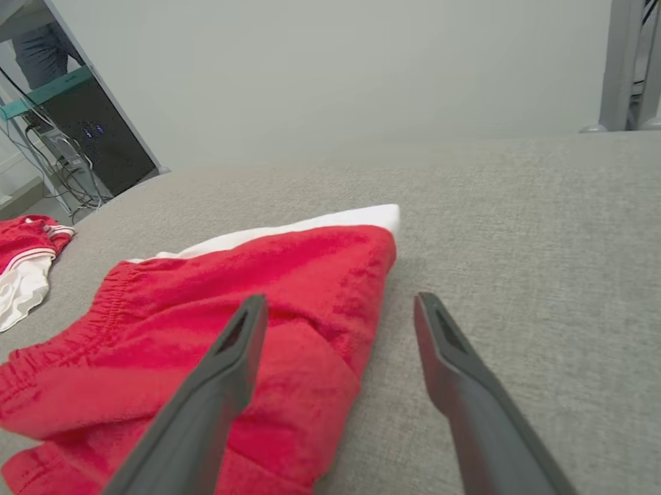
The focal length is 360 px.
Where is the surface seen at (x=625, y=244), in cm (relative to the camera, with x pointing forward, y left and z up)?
(15.9, -13.2, 0.2)

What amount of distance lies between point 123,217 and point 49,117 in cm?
129.9

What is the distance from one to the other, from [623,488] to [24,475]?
0.711 ft

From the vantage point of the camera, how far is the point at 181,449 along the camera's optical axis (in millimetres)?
60

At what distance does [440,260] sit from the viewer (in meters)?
0.187

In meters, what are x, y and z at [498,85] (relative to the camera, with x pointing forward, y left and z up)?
(0.509, -0.231, 0.223)

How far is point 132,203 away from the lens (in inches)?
17.95

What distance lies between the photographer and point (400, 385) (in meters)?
0.138

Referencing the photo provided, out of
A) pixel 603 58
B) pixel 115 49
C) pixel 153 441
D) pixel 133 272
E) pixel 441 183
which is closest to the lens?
pixel 153 441

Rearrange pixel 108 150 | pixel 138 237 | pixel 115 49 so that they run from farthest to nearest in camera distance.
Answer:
1. pixel 108 150
2. pixel 115 49
3. pixel 138 237

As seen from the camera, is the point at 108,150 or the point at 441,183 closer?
the point at 441,183

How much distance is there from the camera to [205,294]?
163 millimetres

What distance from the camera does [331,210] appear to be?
0.264m

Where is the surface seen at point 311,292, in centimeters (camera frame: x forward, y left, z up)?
(13.7, 0.7, -1.7)

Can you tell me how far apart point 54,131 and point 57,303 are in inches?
57.14

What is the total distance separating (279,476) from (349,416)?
0.041 meters

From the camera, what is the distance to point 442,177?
0.259 meters

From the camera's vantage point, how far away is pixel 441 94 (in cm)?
55.0

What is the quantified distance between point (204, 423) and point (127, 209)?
17.36 inches

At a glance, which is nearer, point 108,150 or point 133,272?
point 133,272

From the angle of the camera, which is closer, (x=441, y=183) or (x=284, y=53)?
(x=441, y=183)

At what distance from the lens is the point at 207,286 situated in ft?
0.532

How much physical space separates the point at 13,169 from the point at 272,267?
249.1 cm
